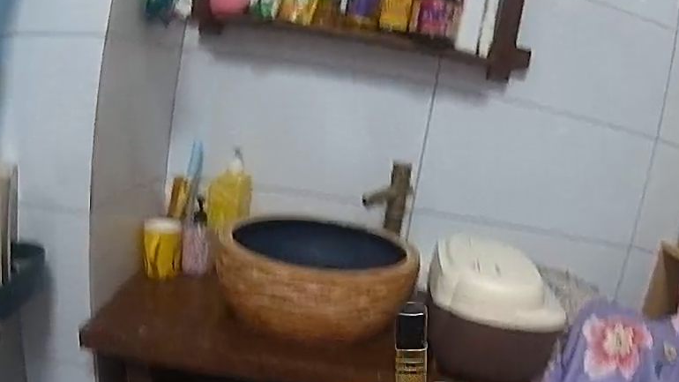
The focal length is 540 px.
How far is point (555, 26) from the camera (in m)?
1.17
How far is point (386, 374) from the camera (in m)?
0.87
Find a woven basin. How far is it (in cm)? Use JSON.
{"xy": [313, 280], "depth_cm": 84.3}
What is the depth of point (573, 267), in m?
1.37
